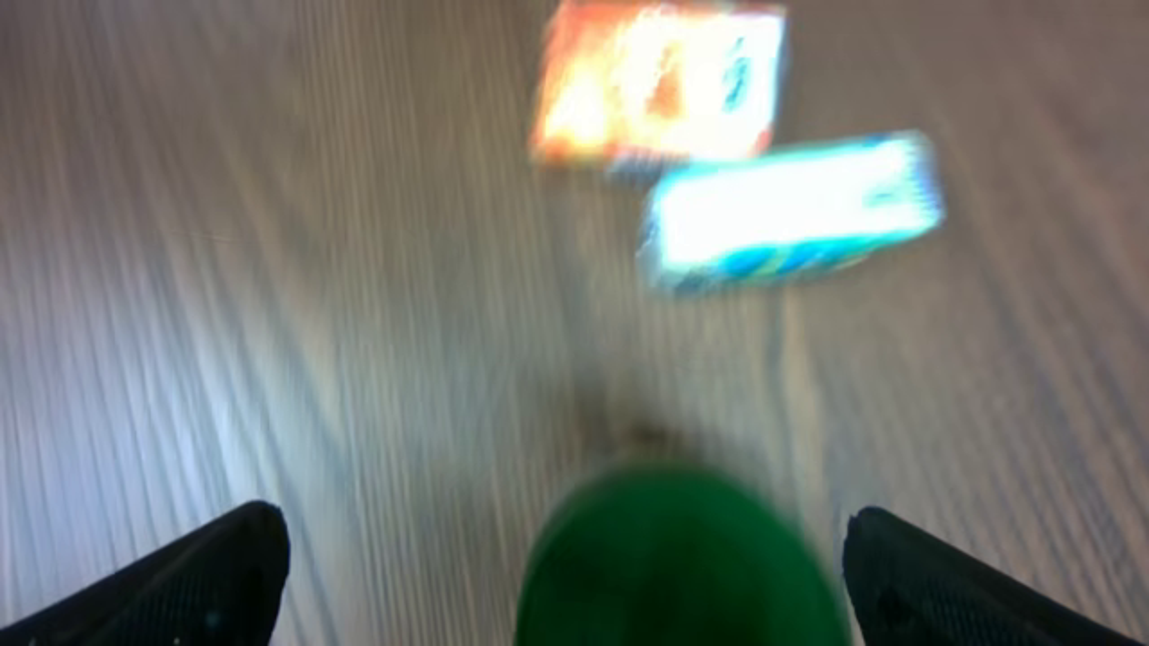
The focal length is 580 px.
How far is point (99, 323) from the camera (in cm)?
21.8
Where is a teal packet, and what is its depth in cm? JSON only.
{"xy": [783, 216], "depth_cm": 15.8}
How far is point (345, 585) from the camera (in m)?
0.198
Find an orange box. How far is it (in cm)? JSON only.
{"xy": [659, 70], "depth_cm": 18.9}
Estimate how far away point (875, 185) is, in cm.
15.8
